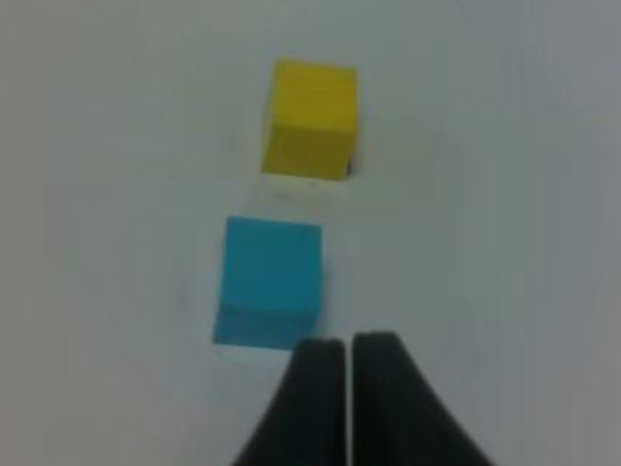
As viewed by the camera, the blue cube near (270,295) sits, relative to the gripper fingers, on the left.
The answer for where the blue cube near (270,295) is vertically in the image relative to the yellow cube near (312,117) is down.
